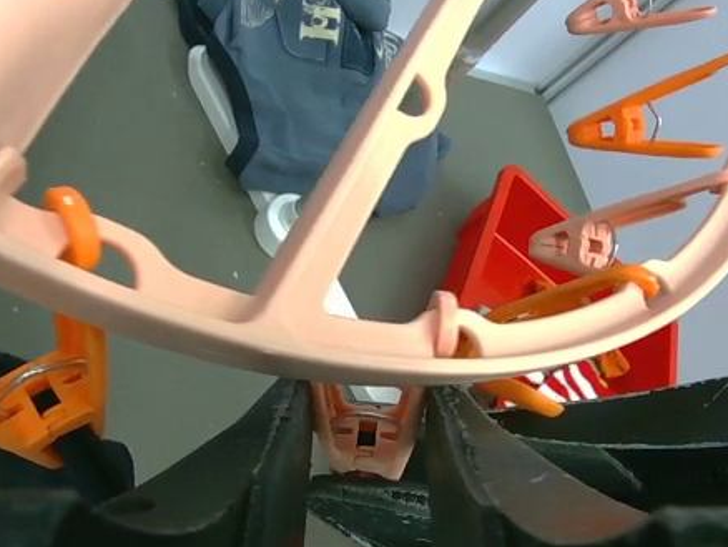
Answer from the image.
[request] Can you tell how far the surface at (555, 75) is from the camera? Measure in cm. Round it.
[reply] I'd estimate 101 centimetres.
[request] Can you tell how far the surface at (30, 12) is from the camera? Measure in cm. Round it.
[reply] I'd estimate 8 centimetres.
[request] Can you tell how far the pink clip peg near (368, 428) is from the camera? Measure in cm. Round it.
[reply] I'd estimate 13 centimetres.
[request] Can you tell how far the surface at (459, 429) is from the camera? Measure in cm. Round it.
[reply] I'd estimate 10 centimetres.
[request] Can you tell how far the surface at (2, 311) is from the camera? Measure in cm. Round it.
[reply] I'd estimate 42 centimetres.
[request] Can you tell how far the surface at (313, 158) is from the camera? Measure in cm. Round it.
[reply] I'd estimate 58 centimetres.
